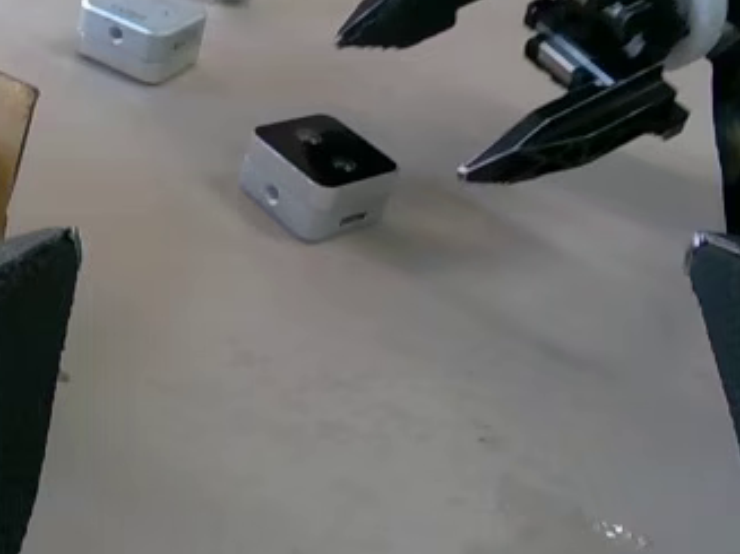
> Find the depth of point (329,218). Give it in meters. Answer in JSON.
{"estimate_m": 0.281}
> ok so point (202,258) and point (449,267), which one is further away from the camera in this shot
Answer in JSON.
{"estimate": "point (449,267)"}
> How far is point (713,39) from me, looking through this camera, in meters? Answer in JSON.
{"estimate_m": 0.305}
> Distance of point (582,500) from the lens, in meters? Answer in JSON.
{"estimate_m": 0.236}
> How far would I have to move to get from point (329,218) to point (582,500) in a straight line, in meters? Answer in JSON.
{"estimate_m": 0.109}
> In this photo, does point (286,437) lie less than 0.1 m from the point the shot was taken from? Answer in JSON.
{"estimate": false}
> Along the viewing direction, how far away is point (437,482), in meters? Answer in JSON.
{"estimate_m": 0.223}
